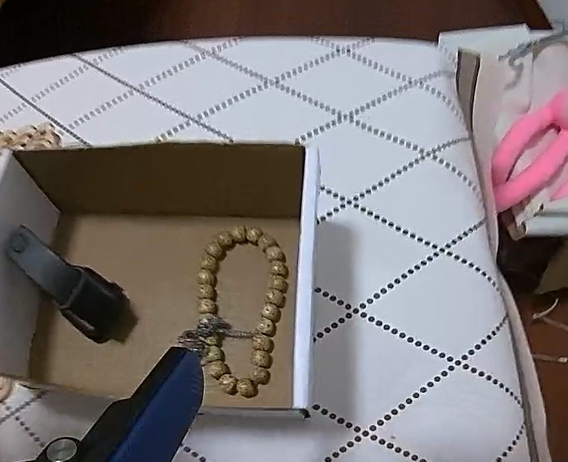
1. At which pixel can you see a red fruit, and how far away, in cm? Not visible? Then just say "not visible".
not visible
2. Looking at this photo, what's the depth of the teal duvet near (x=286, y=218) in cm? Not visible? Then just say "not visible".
not visible
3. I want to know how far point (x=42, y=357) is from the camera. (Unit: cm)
24.5 centimetres
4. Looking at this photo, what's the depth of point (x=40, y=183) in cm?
25.4 centimetres
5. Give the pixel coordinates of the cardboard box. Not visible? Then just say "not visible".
(x=304, y=266)
